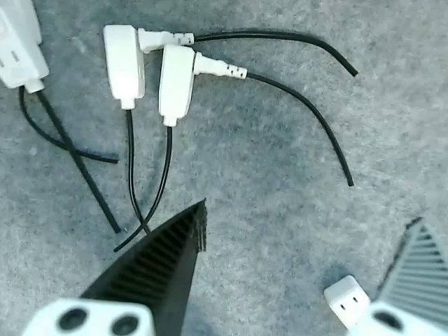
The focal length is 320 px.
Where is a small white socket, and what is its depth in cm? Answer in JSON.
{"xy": [346, 302], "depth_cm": 23.7}
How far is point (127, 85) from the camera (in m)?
0.204
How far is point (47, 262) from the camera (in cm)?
25.7
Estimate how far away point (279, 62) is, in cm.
20.9
